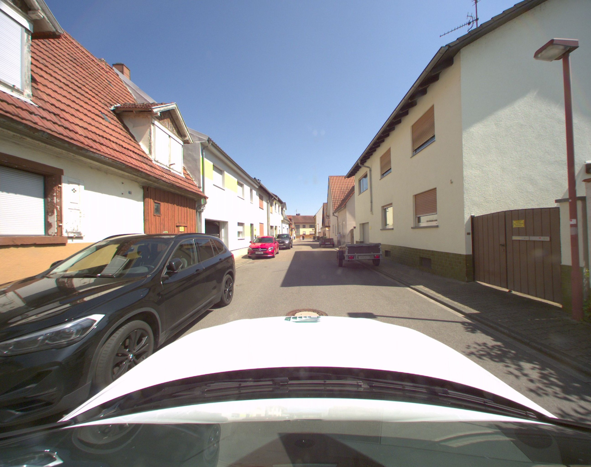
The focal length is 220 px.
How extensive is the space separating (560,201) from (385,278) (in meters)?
4.57

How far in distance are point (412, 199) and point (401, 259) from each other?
2760 millimetres

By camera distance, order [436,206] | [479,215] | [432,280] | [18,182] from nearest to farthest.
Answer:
[18,182]
[479,215]
[432,280]
[436,206]

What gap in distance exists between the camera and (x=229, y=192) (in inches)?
543

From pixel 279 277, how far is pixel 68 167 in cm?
599

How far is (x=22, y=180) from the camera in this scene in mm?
4039

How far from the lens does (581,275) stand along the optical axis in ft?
11.7

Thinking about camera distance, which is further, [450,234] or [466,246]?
[450,234]

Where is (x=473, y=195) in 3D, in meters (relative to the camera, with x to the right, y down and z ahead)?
(4.78, -0.99, 6.07)

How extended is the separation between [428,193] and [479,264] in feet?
9.85

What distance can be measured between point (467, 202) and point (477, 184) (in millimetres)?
562

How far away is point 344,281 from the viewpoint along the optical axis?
6.97m

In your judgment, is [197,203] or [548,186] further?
[197,203]

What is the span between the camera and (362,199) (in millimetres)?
16180

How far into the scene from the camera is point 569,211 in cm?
358

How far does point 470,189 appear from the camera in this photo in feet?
20.0

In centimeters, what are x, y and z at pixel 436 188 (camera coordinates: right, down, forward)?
(449, -143, 727)

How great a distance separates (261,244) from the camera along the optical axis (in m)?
14.5

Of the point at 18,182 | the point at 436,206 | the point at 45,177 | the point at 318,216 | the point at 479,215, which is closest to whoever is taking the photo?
the point at 18,182

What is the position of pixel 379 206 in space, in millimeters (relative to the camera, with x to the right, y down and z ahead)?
(4581, -1438, 12764)

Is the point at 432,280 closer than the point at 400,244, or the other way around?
the point at 432,280

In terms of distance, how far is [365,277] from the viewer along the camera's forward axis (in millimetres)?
7664

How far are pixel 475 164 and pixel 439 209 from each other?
157 centimetres
